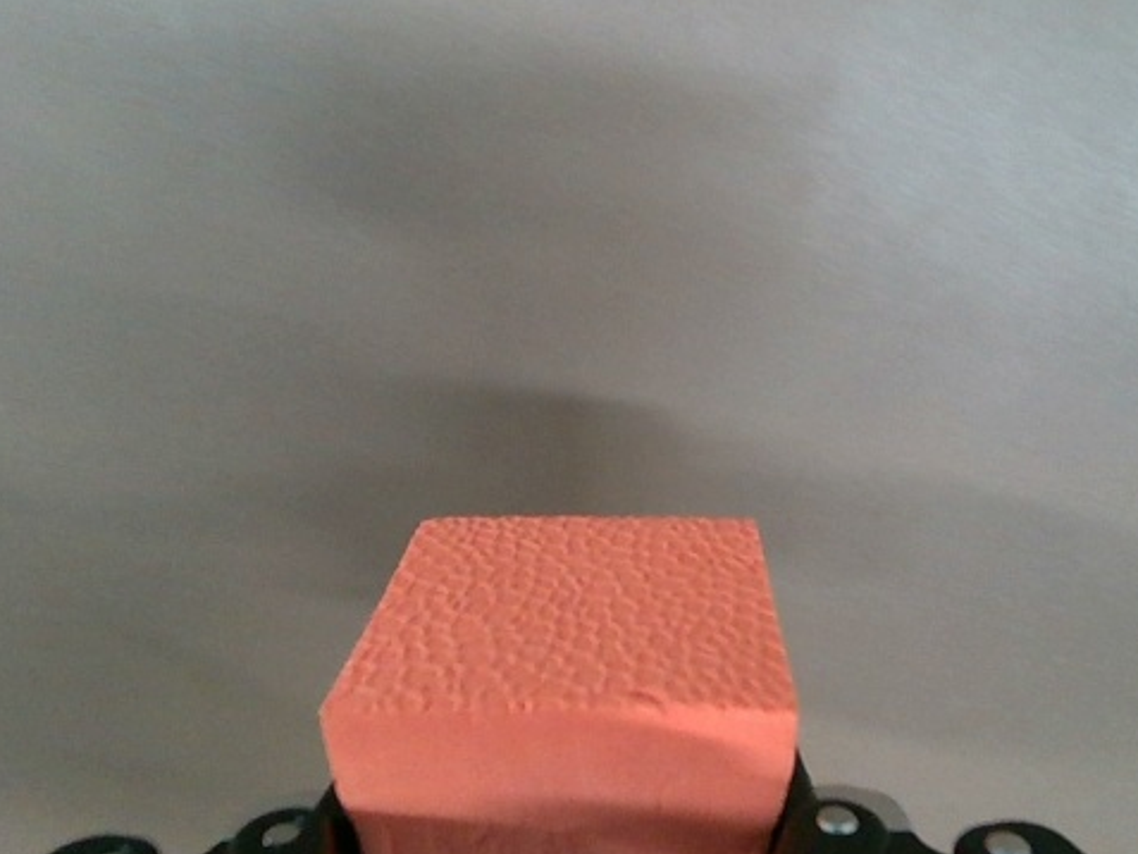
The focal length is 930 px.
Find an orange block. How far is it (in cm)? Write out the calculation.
Pixel: (561, 707)
Edges: (325, 743), (795, 743)
Span in pixels = 795 - 325 = 470 px
Actual span: about 6.0 cm
Distance = focal length * actual span / span in pixels = 930 * 6.0 / 470 = 11.9 cm
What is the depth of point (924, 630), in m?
0.255
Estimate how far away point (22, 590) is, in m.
0.279
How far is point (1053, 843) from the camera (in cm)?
10.5
